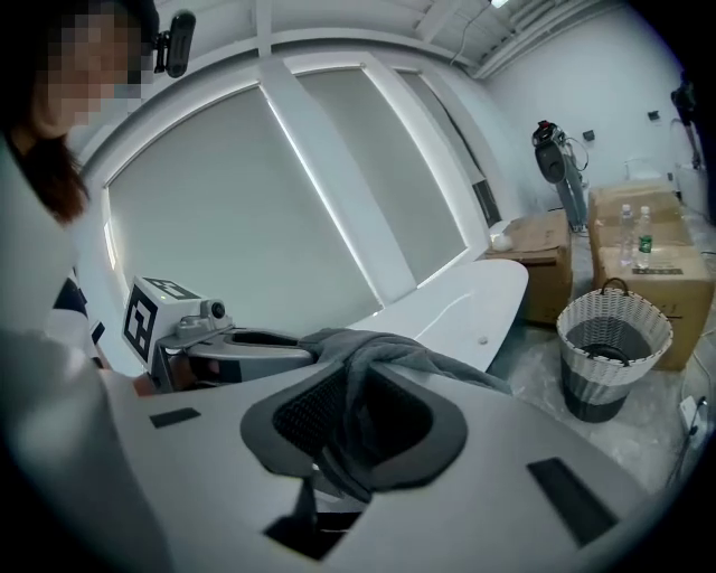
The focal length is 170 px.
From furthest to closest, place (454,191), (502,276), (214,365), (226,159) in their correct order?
(454,191) > (226,159) > (502,276) > (214,365)

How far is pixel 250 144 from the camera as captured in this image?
817 millimetres

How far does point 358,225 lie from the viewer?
0.898 metres

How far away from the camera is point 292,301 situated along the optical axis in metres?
0.955

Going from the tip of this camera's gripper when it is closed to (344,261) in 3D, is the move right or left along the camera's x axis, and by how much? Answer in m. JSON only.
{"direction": "left", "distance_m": 0.096}

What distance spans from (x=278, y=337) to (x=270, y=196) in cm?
104.3

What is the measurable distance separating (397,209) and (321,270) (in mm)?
671

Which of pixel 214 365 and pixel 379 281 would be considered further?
pixel 379 281

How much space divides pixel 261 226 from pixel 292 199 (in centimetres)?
24.9

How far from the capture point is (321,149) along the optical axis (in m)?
0.827

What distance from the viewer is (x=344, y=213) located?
87.6 centimetres

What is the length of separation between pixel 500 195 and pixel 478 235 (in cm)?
85.4

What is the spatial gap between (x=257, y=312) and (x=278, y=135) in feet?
3.839

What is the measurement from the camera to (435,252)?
4.136 ft

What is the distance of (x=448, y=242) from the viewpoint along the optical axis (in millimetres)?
1306

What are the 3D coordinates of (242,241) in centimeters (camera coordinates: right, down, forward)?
(-68.1, -23.0, 85.0)

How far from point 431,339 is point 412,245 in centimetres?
65.2

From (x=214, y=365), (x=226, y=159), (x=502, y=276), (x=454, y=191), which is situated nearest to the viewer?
(x=214, y=365)

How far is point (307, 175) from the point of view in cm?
96.0

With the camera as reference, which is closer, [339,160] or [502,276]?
[502,276]

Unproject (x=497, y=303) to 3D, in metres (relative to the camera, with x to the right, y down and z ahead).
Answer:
(0.736, 0.123, 0.763)

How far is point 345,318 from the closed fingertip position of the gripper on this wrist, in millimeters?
978

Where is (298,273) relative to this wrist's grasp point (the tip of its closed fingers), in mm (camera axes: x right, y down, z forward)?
(-360, -97, 859)

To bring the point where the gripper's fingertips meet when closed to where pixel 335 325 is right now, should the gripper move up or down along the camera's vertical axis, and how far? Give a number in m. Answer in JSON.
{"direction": "down", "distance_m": 0.225}

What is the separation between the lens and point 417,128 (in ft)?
3.552

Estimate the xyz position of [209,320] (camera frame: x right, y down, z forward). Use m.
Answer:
(-0.143, 0.038, 0.128)

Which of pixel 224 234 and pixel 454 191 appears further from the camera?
pixel 454 191
